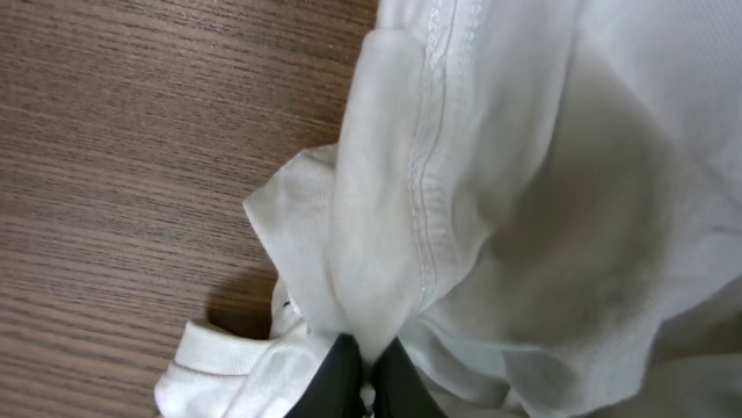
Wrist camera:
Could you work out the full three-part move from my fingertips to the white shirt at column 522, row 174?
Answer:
right 4.3 centimeters, up 3.5 centimeters and forward 2.9 centimeters
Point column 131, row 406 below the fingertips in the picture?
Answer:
yes
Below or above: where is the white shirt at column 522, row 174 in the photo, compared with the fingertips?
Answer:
above
